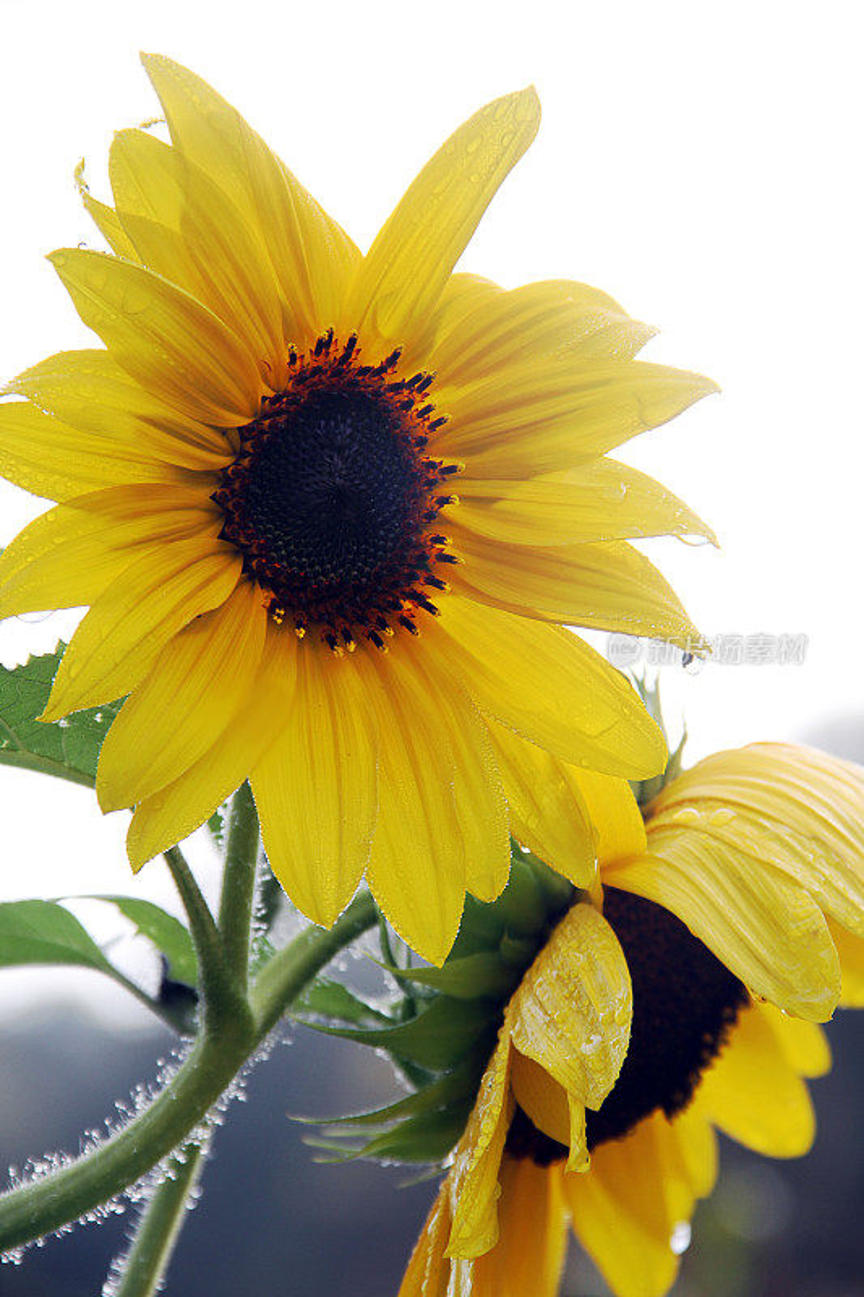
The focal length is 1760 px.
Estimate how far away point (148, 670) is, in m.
0.257
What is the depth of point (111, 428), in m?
0.252
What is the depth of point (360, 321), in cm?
27.3
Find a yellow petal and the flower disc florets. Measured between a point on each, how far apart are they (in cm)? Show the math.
Yellow petal: pixel (415, 808), depth ≈ 27.0 cm
Flower disc florets: pixel (341, 496), depth ≈ 29.1 cm
Offset across the image ≈ 5.1 cm
Depth offset = 29.1 - 27.0 = 2.1 cm
Total distance = √(offset across the image² + depth offset²) = √(5.1² + 2.1²) = 5.5 cm
